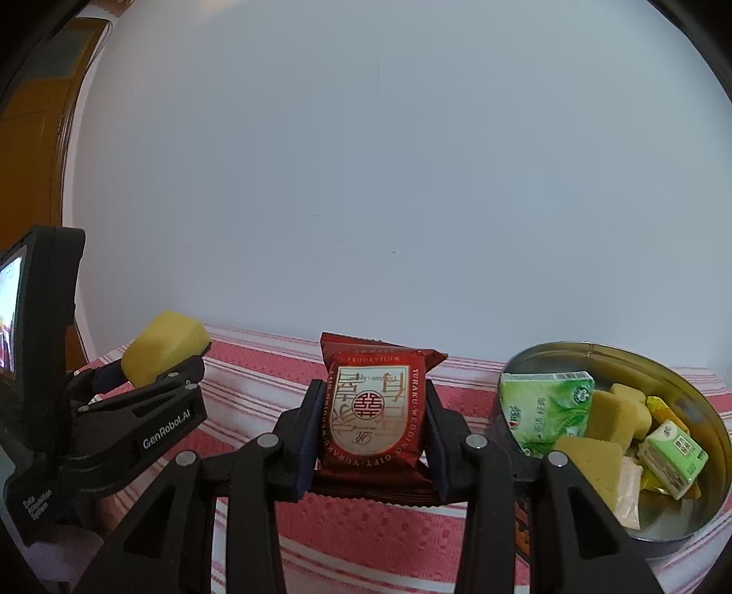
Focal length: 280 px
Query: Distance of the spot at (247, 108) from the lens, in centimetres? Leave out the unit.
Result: 33.0
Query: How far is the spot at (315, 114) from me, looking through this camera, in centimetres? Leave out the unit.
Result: 31.8
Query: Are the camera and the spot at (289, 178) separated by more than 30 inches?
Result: no
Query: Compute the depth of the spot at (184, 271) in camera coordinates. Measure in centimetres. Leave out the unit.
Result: 45.0
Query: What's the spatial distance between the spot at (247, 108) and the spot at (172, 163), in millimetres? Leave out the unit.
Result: 196
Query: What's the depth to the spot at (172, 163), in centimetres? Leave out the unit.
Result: 38.5
